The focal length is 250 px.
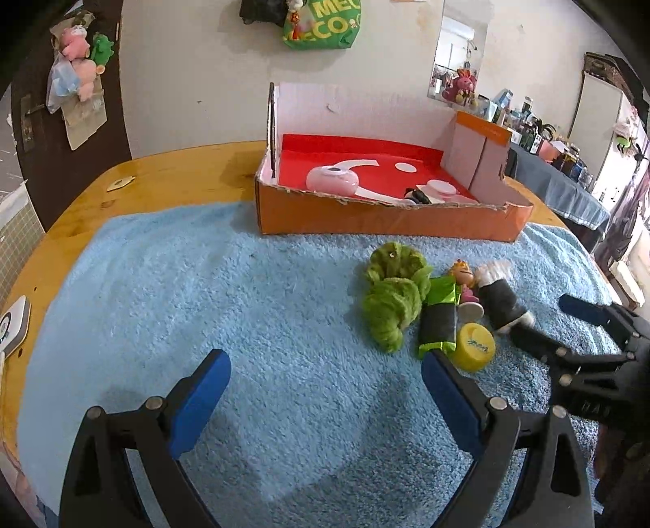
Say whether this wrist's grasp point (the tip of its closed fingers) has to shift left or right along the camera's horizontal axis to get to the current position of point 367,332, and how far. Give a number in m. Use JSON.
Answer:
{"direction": "right", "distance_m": 0.025}

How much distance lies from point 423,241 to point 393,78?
4.220 ft

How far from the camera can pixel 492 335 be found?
0.478 ft

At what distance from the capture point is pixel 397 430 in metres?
0.11

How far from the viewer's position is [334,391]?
11.9 cm

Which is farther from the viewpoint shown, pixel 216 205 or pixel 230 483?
pixel 216 205

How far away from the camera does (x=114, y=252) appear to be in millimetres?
171

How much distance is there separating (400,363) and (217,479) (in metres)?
0.12

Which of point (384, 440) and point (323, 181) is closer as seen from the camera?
point (384, 440)

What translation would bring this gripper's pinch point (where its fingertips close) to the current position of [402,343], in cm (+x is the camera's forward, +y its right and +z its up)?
(1.0, 4.6, -0.3)

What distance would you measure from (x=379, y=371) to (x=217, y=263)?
0.13 meters

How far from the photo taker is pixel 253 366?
0.409 ft

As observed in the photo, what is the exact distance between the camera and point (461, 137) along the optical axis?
297 millimetres

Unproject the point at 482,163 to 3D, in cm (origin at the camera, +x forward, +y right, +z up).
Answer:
(26.5, 21.7, 16.3)

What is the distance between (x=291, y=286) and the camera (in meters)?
0.16

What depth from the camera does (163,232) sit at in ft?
0.63

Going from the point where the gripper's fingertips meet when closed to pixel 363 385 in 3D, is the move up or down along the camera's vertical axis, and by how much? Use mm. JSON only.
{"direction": "down", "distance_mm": 20}

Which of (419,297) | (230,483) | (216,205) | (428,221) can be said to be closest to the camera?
(230,483)

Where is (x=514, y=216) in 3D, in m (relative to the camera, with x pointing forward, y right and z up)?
(0.189, 0.187, 0.064)

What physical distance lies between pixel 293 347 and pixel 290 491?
0.08 meters

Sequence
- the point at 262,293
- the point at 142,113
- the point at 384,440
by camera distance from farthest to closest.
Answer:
the point at 142,113 > the point at 262,293 > the point at 384,440

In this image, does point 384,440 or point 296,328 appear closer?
point 384,440

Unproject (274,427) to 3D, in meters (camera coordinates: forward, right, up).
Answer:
(0.104, -0.025, -0.071)

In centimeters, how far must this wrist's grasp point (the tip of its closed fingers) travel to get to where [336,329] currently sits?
1.7

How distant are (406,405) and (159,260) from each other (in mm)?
202

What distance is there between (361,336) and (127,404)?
0.15 metres

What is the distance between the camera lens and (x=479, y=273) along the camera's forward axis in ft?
0.54
